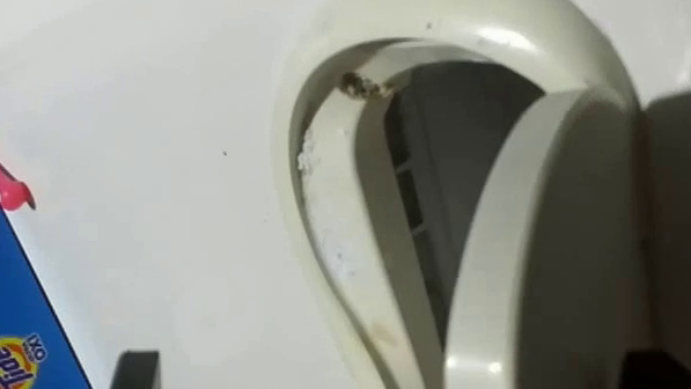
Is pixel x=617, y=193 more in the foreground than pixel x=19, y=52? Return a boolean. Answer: true
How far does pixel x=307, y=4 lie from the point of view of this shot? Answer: 27.3 centimeters
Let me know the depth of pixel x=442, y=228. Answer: 31.3 centimeters
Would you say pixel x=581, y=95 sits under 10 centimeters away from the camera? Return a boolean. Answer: false
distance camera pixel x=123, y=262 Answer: 48.1 centimeters
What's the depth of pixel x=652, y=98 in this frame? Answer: 20.1 centimeters
